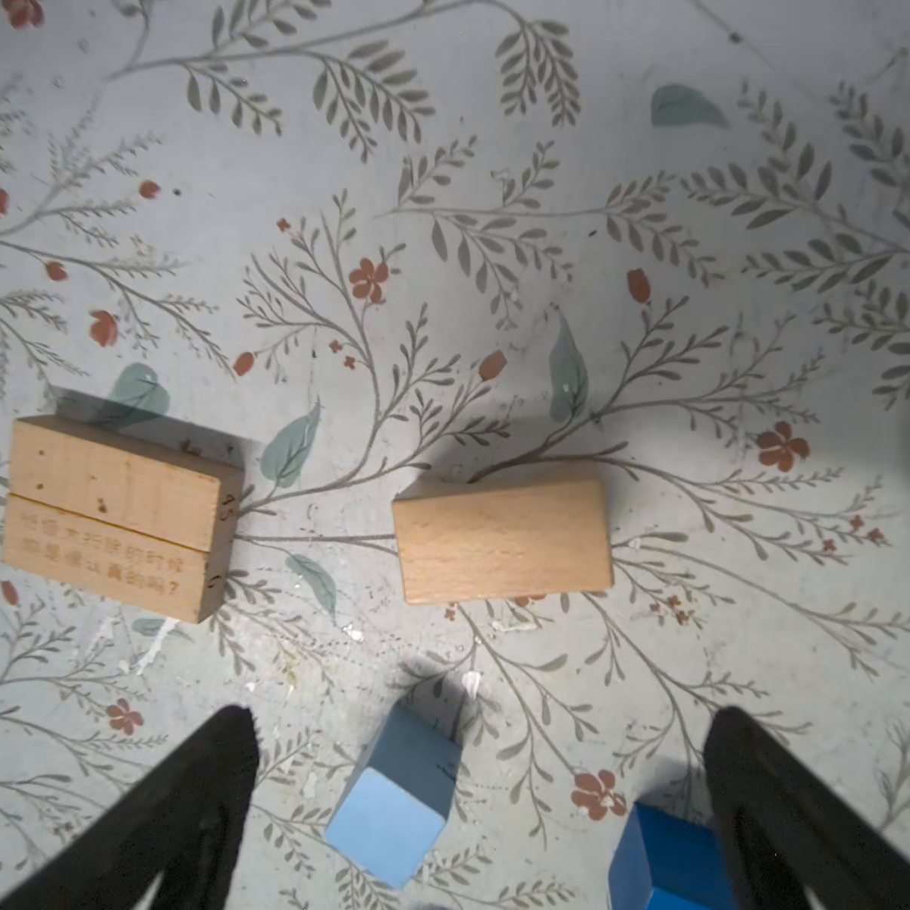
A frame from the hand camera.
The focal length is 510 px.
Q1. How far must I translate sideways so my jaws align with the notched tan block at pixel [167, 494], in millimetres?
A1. Left 101 mm.

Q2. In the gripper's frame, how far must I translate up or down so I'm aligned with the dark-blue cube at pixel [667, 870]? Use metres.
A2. Down 0.090 m.

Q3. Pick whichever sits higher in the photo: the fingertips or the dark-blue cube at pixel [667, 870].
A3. The fingertips.

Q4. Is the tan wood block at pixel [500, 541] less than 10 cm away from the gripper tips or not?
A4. Yep.

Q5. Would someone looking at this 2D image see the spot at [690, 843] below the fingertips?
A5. Yep.

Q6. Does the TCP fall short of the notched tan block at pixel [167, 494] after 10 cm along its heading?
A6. Nope.

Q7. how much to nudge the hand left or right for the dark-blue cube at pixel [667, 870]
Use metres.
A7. Right 0.058 m.

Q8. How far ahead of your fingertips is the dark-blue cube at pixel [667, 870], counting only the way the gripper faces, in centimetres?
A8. 2.1 cm.

